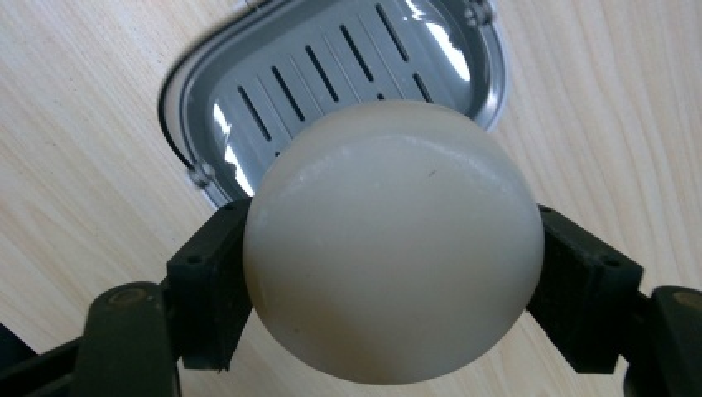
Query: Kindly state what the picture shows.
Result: The picture shows a black two-fingered gripper grasping a round, off-white object above a pale wood-grain surface, with a grey slotted container nearby.
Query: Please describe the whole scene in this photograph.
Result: A smooth, rounded, off-white object is held between two black gripper fingers in the foreground. Behind it, a grey container with a slotted base rests on a light surface with a wood-grain pattern.
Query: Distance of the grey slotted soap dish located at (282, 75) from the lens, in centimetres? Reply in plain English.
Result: Depth: 17.3 cm.
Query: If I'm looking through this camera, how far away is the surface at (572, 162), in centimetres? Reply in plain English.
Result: Roughly 20.1 cm from the viewpoint.
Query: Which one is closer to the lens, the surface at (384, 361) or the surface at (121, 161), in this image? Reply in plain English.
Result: The closer one is the surface at (384, 361).
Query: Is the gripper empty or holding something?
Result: Holding something.
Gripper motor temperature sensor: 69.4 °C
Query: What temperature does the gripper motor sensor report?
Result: The gripper motor sensor reports a temperature of 69.4 °C.
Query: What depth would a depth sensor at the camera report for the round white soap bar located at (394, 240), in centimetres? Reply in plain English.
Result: Looks like 7.0 cm.
